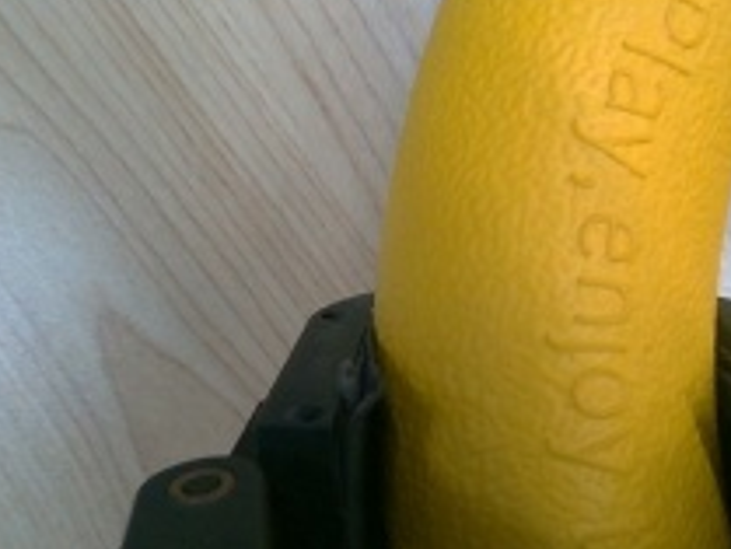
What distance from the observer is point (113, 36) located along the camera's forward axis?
6.08 inches

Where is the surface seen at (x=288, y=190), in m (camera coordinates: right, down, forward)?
(-0.014, -0.016, 0.148)

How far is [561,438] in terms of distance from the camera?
0.071 m

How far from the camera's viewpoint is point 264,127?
0.491 ft

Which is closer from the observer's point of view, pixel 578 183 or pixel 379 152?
pixel 578 183

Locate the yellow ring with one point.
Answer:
[557, 291]

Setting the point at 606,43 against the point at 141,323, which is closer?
the point at 606,43

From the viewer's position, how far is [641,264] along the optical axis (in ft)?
0.235

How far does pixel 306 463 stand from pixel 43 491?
98 mm

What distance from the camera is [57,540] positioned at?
0.150 m

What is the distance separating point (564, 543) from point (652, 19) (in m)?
0.052

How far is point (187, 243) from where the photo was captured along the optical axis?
0.493 ft

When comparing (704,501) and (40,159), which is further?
(40,159)

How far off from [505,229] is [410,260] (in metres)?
0.012

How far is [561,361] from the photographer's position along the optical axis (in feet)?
0.234

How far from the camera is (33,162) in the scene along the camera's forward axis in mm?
155

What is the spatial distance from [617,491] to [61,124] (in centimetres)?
12.7

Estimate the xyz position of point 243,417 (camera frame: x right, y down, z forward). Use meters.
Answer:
(-0.022, 0.027, 0.147)
